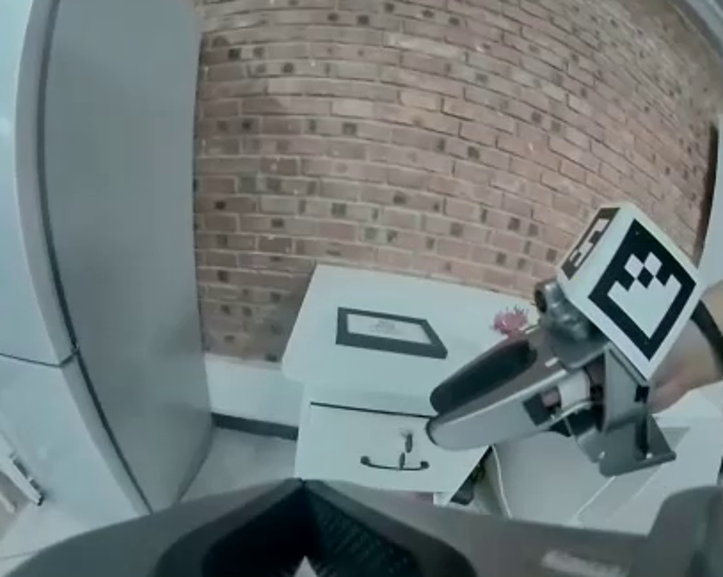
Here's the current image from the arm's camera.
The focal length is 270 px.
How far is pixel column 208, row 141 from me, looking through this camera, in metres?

approximately 0.70 m

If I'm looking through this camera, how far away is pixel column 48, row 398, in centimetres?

approximately 24 cm

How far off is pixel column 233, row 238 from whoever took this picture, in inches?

approximately 31 in

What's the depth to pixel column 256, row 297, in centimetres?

approximately 85 cm

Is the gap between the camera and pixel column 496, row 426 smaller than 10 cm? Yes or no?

no

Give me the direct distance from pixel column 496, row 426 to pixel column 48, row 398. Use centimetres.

approximately 63 cm

